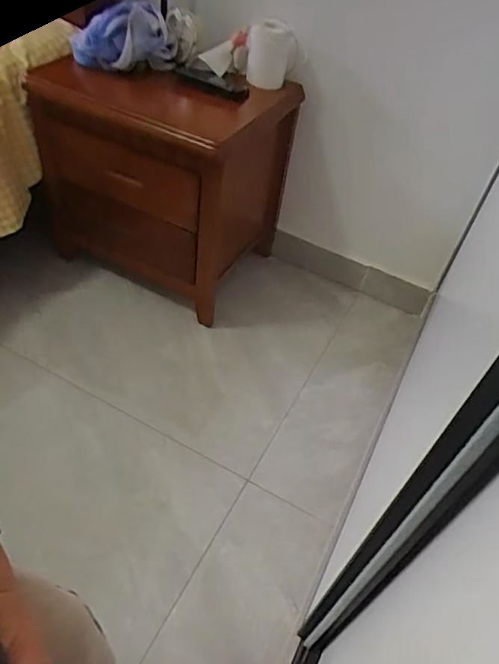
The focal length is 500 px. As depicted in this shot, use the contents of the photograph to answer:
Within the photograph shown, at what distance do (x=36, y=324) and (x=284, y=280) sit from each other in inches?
26.87

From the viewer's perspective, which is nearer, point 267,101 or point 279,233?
point 267,101

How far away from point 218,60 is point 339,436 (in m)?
0.858

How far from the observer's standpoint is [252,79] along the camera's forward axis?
1144mm

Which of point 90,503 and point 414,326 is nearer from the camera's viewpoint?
point 90,503

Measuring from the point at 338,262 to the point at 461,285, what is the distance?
1.058 feet

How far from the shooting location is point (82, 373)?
3.688ft

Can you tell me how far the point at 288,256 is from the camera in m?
1.433

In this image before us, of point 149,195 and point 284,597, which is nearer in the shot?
point 284,597

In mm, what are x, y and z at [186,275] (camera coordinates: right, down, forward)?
(-146, -130, 1158)

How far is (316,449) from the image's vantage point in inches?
42.20

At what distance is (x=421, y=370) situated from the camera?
4.459 feet

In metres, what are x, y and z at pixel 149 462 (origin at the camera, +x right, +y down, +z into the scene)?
(-0.198, 0.257, 0.991)

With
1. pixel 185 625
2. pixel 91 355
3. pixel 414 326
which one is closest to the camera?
pixel 185 625

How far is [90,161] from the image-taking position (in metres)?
1.059

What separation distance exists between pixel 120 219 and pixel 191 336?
0.322 metres

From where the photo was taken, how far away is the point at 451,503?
0.376 m

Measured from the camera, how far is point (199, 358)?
1.192 meters

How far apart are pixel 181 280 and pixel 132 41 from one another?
495 millimetres

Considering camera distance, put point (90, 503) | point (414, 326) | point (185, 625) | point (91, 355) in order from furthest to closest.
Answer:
point (414, 326) > point (91, 355) > point (90, 503) > point (185, 625)

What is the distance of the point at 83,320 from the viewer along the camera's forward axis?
1.227m

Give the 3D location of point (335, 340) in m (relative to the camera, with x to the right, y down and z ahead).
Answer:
(0.217, 0.022, 1.275)

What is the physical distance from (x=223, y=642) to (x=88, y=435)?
1.516 feet
